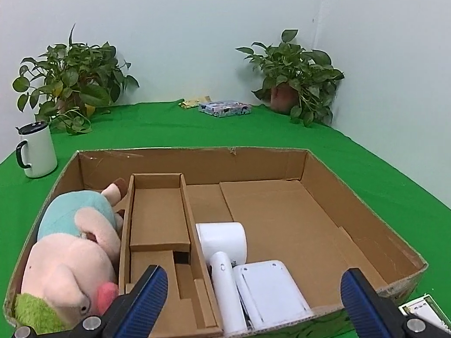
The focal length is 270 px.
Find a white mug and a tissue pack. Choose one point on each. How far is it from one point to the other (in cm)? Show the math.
White mug: pixel (37, 149), depth ≈ 42.9 cm
Tissue pack: pixel (225, 107), depth ≈ 99.4 cm
Offset in the image plane ≈ 43.4 cm
Depth offset = 99.4 − 42.9 = 56.5 cm
Total distance = √(offset in the image plane² + depth offset²) = √(43.4² + 56.5²) = 71.2 cm
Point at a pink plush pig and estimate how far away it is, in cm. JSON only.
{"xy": [74, 265], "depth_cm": 17.8}
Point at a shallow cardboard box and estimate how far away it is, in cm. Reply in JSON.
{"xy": [381, 238], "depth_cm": 34.5}
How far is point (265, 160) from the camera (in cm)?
51.5
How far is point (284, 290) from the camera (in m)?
0.276
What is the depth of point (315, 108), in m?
1.042
